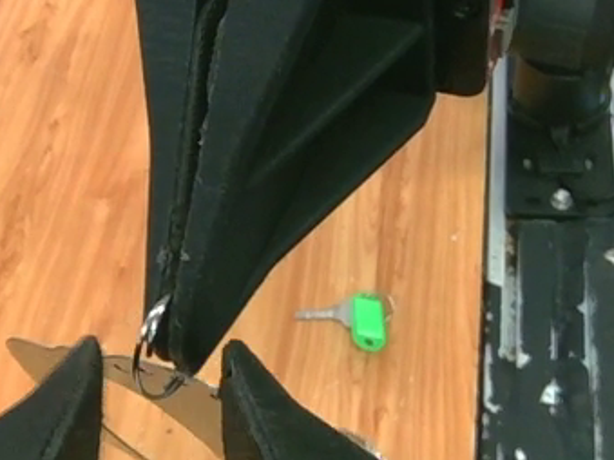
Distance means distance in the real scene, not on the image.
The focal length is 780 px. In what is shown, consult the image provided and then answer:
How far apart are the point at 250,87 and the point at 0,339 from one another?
20.05 inches

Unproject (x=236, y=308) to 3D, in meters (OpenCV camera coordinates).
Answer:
(-0.014, 0.015, 0.154)

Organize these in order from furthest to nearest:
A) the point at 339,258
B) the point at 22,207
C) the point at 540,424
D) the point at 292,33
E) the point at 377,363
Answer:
the point at 22,207, the point at 339,258, the point at 377,363, the point at 540,424, the point at 292,33

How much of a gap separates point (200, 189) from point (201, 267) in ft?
0.046

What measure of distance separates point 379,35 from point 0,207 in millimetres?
560

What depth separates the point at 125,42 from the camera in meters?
0.736

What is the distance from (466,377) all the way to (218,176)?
415mm

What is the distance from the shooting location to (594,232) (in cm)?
56.5

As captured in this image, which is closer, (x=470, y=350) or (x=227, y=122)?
(x=227, y=122)

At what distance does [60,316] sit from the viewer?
0.576 metres

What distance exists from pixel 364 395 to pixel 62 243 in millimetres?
270

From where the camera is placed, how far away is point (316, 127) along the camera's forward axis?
14.9 centimetres

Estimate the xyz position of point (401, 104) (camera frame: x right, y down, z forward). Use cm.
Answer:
(1.9, -2.7, 17.4)

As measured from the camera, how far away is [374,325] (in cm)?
53.5

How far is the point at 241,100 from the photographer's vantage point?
13.0cm

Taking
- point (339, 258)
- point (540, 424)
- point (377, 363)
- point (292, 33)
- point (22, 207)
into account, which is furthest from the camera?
point (22, 207)

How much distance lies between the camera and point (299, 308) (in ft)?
1.838

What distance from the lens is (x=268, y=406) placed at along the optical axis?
0.106 meters

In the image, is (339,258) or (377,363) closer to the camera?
(377,363)

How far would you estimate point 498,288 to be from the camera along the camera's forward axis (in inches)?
21.70

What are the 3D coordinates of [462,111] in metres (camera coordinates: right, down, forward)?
(0.116, -0.092, 0.639)

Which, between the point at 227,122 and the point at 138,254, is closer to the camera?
the point at 227,122

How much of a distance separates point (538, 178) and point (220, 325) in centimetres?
47.6
